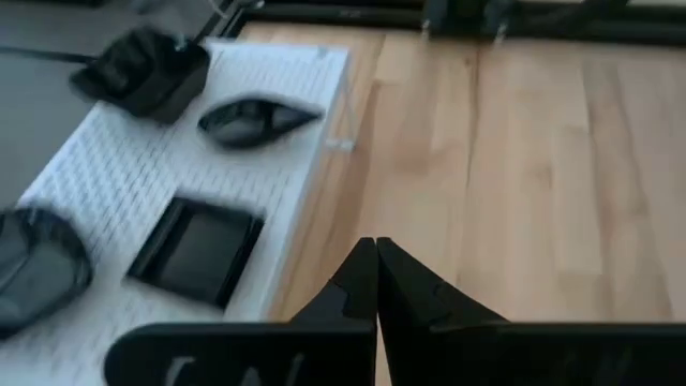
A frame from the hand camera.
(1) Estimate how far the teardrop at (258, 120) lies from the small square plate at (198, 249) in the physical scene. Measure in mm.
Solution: ~99 mm.
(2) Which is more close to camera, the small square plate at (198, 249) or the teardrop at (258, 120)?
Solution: The small square plate.
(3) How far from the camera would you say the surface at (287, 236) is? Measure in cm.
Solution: ~23.2 cm.
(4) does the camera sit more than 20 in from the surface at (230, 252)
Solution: Nope.
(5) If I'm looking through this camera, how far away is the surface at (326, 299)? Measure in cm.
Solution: ~6.6 cm.
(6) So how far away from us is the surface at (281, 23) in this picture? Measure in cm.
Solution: ~58.9 cm.
